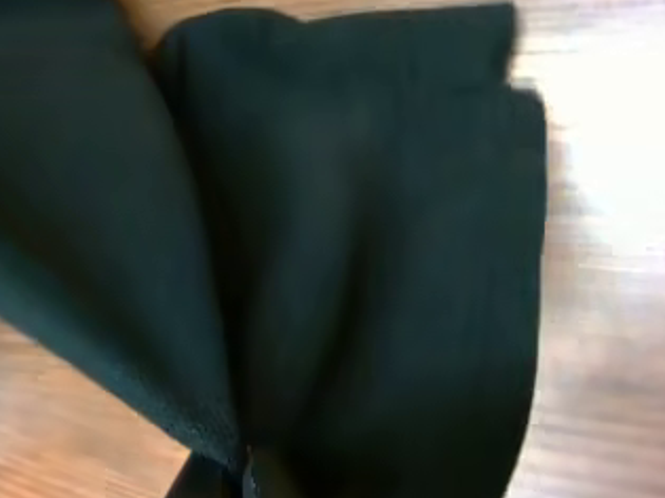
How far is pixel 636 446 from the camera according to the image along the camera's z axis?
342mm

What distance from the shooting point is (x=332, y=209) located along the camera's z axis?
1.220ft

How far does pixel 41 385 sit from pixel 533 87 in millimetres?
371

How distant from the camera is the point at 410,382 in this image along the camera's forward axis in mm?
357

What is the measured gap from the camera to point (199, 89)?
41.0cm

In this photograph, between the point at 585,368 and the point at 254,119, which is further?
the point at 254,119

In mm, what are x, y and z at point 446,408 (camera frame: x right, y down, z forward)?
(55, 79, 355)

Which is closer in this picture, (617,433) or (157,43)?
(617,433)

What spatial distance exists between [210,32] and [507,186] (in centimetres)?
19.8

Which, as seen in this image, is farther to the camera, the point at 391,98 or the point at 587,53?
the point at 391,98

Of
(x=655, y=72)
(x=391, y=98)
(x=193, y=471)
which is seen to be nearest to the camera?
(x=193, y=471)

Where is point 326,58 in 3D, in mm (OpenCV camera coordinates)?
(-5, -109, 389)

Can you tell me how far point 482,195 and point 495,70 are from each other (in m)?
0.064

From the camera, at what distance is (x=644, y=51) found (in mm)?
343

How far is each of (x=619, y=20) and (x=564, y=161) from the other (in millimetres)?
72

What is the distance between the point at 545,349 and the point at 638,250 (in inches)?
2.50

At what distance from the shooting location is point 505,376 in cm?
35.5

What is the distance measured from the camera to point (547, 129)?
0.357 m

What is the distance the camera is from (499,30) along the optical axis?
361mm

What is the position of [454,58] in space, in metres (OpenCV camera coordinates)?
(0.063, -0.100, 0.368)

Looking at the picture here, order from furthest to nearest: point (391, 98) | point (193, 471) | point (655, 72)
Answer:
point (391, 98), point (655, 72), point (193, 471)

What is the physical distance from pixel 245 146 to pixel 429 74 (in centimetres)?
10.9

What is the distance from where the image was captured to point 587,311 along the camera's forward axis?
0.350 meters
